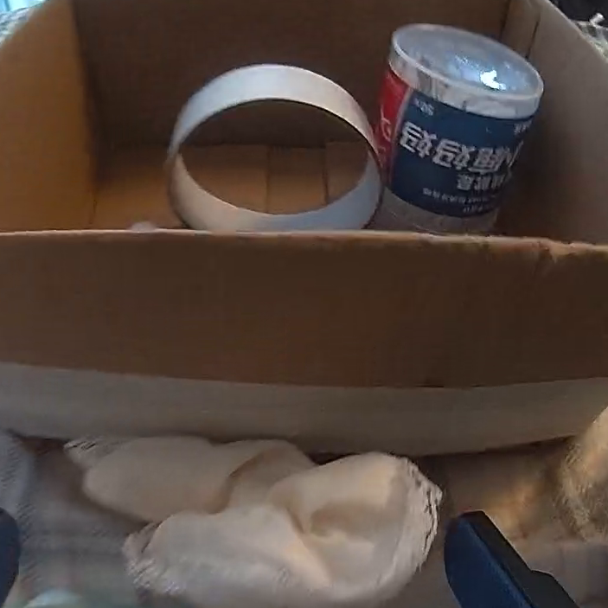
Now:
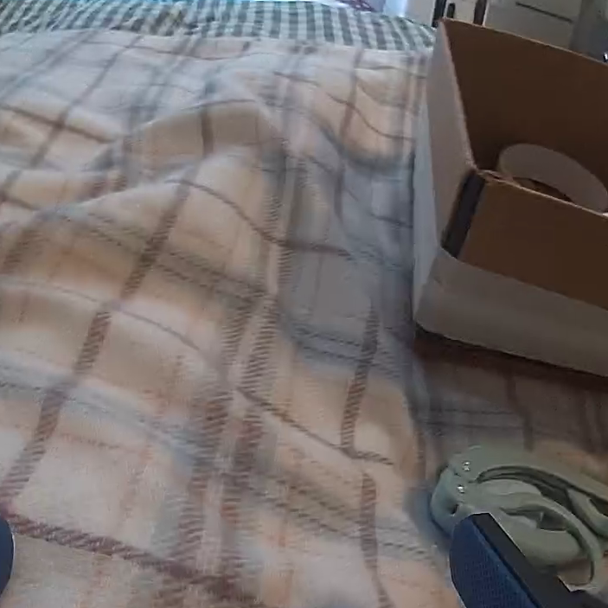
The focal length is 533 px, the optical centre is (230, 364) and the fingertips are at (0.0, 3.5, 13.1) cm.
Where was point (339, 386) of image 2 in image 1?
out of view
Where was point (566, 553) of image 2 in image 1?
out of view
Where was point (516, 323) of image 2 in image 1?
[72, 413]
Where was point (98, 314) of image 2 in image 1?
out of view
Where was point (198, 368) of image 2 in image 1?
out of view
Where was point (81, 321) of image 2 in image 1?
out of view
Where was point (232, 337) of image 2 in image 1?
out of view
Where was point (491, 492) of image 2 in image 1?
out of view
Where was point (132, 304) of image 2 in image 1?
out of view
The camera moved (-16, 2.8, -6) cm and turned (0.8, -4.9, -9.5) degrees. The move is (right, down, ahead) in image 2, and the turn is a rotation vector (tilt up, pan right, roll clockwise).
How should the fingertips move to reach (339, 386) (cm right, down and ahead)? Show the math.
In image 1: out of view, so can't triangulate
Depth ≈ 21.6 cm
Right of the camera = (x − centre x) × depth ÷ focal length = (339 − 230) × 21.6 ÷ 533 = 4.4 cm
Down from the camera = (y − centre y) × depth ÷ focal length = (386 − 364) × 21.6 ÷ 533 = 0.9 cm
Offset = (right, down, depth) − fingertips = (4.4, 0.9, 21.6) − (0.0, 3.5, 13.1) = (4.4, -2.6, 8.5) cm
Is that point where the fingertips would close? no
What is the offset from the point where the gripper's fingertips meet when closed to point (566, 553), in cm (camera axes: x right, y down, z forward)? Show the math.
In image 1: out of view, so can't triangulate
Depth ≈ 17.0 cm
Right of the camera ≈ 13.3 cm
Down from the camera ≈ 7.5 cm
Offset = (right, down, depth) − fingertips = (13.3, 7.5, 17.0) − (0.0, 3.5, 13.1) = (13.3, 4.0, 3.9) cm
Is that point where the fingertips would close? no
